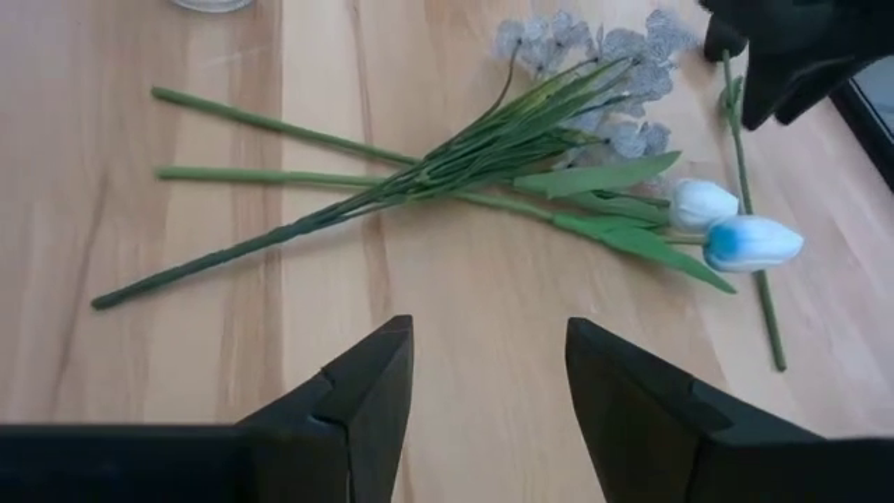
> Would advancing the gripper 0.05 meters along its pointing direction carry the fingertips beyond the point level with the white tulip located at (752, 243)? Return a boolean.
False
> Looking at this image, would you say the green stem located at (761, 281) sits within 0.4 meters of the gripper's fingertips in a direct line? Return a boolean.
True
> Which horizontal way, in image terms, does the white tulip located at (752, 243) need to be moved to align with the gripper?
Left.
